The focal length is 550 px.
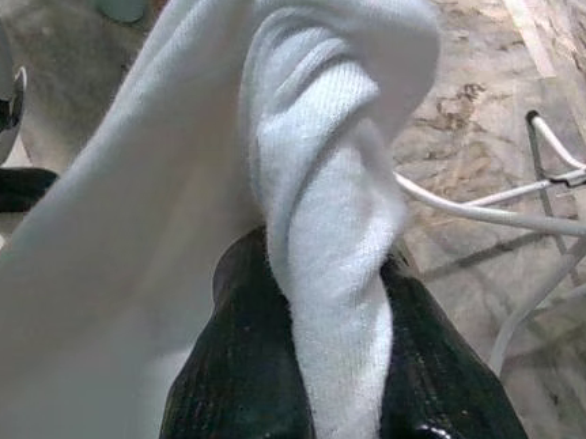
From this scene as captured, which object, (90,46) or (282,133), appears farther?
(90,46)

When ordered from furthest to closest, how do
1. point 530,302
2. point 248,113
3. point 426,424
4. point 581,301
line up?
point 581,301 → point 530,302 → point 248,113 → point 426,424

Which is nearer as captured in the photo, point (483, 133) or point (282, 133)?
point (282, 133)

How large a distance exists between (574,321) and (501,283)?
190 millimetres

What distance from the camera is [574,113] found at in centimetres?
134.7

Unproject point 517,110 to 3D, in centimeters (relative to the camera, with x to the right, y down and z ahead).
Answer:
(50.5, -24.5, 127.3)

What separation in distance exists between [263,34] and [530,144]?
1.31 m

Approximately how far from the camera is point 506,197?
1.05 metres

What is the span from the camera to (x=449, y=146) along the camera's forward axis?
1.16 m

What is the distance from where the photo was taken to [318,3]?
6.7cm

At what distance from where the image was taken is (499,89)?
4.179 ft

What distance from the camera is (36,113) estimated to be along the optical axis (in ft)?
2.88

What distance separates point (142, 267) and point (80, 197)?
1.9 cm

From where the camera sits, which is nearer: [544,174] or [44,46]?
[44,46]

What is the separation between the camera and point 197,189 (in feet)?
0.30

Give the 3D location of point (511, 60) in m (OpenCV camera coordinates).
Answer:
(0.510, -0.371, 1.320)

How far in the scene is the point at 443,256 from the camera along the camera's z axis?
107.4 cm

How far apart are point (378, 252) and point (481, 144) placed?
1.21m

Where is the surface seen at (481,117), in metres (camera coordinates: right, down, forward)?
(0.410, -0.221, 1.224)

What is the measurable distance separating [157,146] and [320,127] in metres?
0.04

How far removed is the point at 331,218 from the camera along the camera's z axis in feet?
0.20

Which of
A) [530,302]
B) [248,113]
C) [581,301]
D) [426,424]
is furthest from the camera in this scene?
[581,301]

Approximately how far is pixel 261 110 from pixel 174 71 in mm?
18
